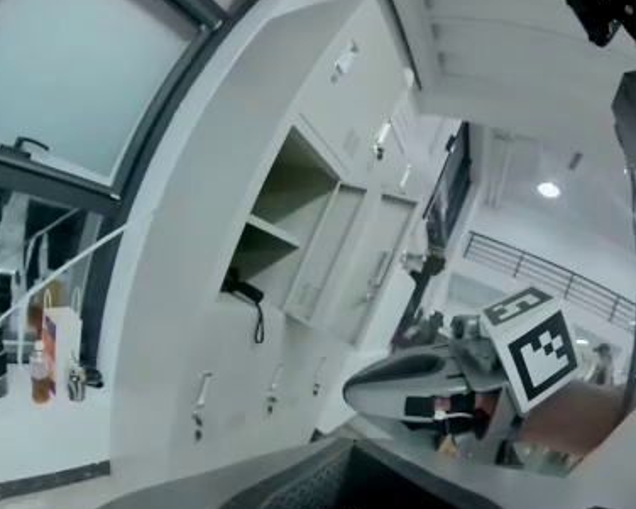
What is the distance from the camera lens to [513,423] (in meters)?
0.127

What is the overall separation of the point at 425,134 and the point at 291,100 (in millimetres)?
2160

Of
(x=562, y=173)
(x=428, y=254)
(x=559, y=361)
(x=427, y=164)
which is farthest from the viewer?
(x=562, y=173)

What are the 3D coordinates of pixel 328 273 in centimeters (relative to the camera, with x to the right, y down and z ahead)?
(3.0, 5.0, 69.6)

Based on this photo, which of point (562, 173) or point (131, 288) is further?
point (562, 173)

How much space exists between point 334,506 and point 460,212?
666.8 centimetres

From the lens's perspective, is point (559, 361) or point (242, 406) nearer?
point (559, 361)

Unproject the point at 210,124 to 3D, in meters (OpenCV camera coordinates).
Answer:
(-0.307, -0.383, 0.711)

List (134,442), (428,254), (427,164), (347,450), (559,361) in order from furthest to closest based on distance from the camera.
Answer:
(428,254), (427,164), (134,442), (559,361), (347,450)

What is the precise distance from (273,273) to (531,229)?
679.0 centimetres

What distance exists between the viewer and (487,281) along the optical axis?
5.316m

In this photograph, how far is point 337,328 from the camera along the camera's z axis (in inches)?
25.22

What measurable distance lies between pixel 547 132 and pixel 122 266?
2.573 metres

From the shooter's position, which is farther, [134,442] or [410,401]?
[134,442]

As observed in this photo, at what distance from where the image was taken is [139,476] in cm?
55.7

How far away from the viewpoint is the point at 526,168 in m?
4.359

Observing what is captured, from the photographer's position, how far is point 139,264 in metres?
0.734

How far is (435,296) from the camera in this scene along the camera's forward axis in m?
5.407

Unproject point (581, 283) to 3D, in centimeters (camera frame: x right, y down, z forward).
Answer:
(604.6, 30.6, 419.7)

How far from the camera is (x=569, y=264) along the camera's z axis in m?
4.415

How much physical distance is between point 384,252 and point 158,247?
619 millimetres

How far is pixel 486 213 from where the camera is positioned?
5736 mm

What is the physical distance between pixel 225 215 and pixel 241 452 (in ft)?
2.589
